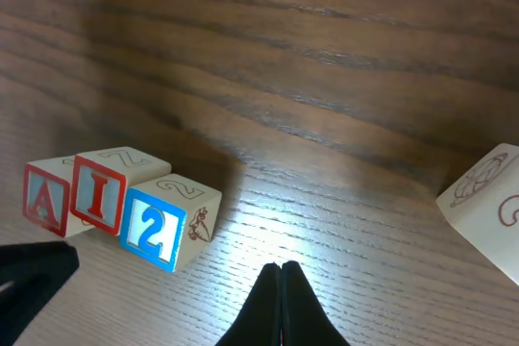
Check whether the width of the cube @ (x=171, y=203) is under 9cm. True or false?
True
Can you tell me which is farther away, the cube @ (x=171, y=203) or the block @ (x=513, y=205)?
cube
